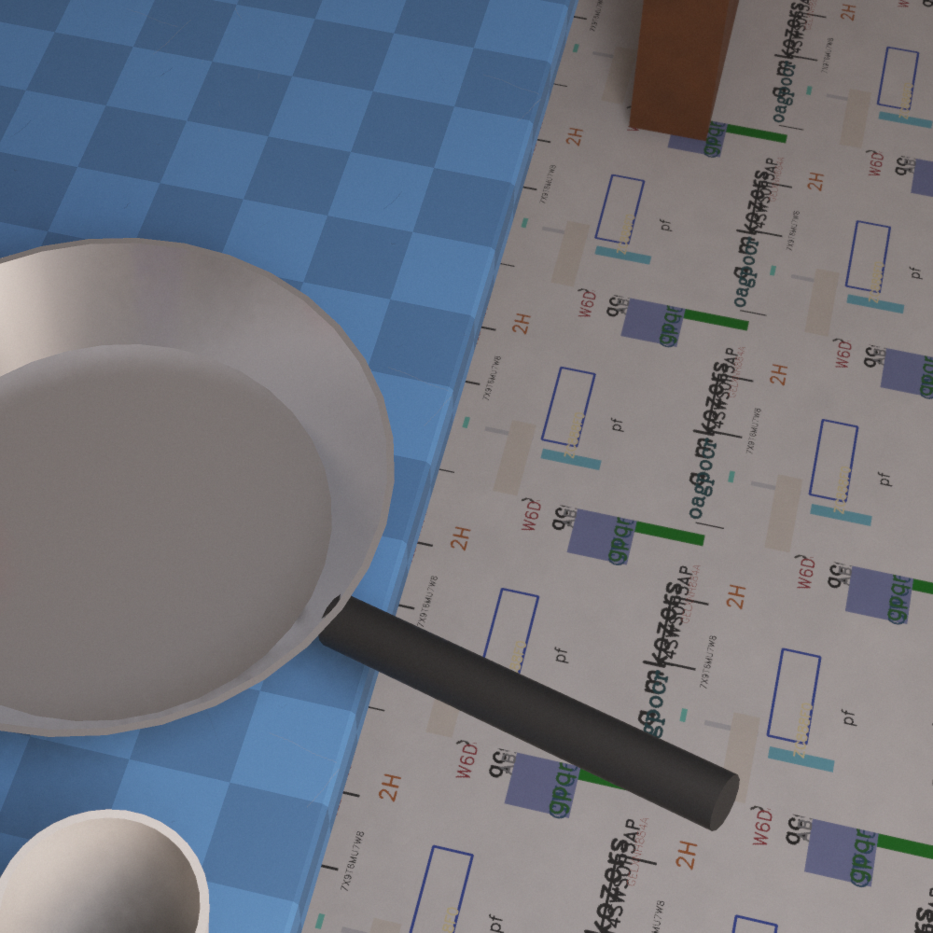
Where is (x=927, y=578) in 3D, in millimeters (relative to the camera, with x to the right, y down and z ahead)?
(415, 101, 1834)

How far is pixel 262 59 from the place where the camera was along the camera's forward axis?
1010mm

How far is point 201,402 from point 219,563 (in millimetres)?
82

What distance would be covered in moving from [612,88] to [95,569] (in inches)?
56.22

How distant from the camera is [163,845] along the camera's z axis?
0.682 meters

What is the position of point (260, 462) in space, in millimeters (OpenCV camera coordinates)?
(-88, -2, 872)

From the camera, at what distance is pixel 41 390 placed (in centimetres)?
89.2

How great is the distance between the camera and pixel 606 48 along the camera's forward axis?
7.206 ft

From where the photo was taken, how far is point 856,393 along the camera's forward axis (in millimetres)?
1947

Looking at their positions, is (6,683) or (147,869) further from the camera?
(6,683)

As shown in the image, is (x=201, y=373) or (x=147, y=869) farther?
(x=201, y=373)

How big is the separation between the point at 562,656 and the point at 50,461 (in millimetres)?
965

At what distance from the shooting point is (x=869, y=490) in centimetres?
188.6

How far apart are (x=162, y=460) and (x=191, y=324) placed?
6.6 centimetres

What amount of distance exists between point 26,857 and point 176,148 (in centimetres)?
41.4

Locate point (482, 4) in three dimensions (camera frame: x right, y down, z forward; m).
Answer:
(0.008, -0.234, 1.034)

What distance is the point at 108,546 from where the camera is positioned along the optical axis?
2.783 feet

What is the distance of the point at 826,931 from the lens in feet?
5.409

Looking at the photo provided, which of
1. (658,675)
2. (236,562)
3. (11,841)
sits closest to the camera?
(11,841)

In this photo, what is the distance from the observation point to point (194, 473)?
86.9 centimetres

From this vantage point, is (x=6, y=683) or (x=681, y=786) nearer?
(x=681, y=786)

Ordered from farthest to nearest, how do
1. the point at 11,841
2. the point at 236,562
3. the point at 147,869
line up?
the point at 236,562, the point at 11,841, the point at 147,869

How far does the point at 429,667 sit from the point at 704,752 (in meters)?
1.008
